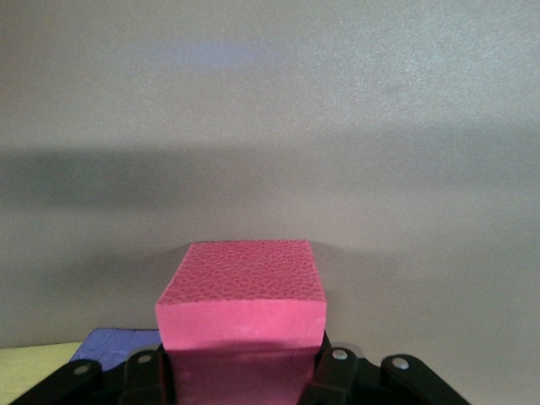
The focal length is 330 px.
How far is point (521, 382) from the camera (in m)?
0.188
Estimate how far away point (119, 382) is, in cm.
10.5
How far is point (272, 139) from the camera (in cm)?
15.6
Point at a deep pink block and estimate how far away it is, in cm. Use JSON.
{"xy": [240, 310], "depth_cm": 10.5}
